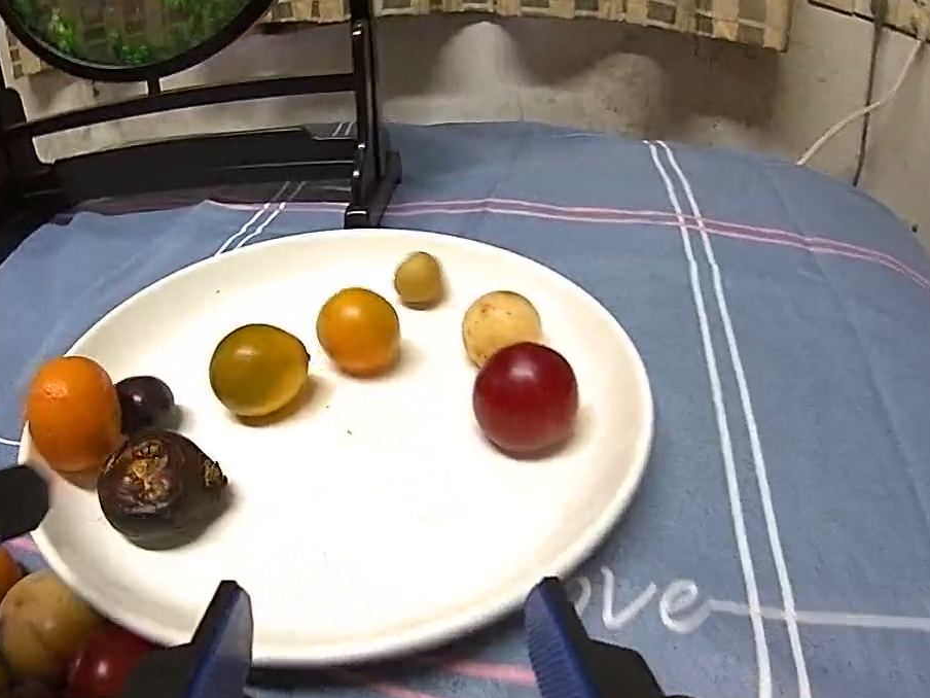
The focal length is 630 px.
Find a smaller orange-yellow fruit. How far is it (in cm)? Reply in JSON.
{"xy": [359, 330], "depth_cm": 27.2}
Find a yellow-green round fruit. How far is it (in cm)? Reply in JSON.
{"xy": [259, 370], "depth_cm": 25.2}
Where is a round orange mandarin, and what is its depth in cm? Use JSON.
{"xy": [74, 413], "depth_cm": 21.3}
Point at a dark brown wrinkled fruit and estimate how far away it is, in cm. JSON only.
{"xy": [162, 488], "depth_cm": 21.0}
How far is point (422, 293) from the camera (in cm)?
31.3
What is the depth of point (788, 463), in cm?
22.1
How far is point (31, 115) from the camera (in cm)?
117.0
